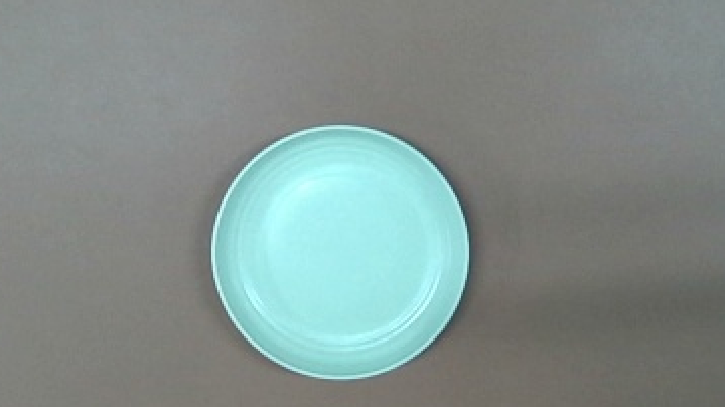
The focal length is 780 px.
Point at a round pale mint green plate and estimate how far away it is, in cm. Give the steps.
Pixel: (339, 236)
Edge pixels: (212, 251), (468, 251)
Apparent span = 468 - 212 = 256 px
True span ≈ 19.9 cm
Distance = focal length × true span / apparent span = 780 × 19.9 / 256 = 60.6 cm
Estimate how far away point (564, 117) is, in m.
0.614
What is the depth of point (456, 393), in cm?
64.5
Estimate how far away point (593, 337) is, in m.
0.636
